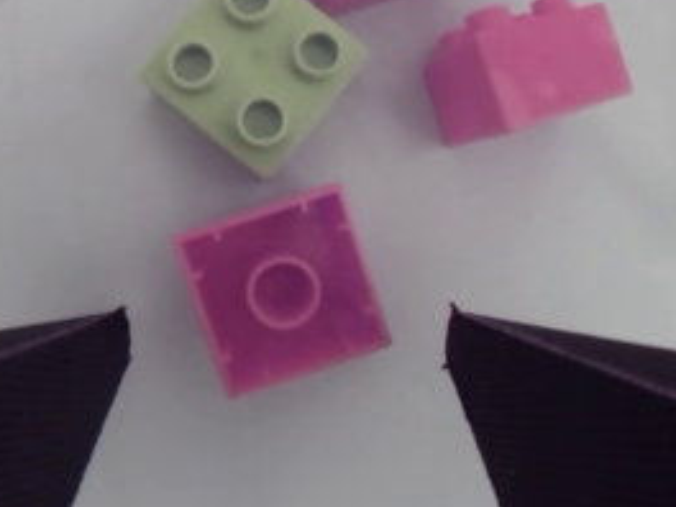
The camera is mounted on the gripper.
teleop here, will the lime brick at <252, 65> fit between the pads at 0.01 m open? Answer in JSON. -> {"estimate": false}
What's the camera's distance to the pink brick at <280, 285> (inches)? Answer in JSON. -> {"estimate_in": 4.1}
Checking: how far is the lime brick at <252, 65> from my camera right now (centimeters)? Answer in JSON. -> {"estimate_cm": 10.4}
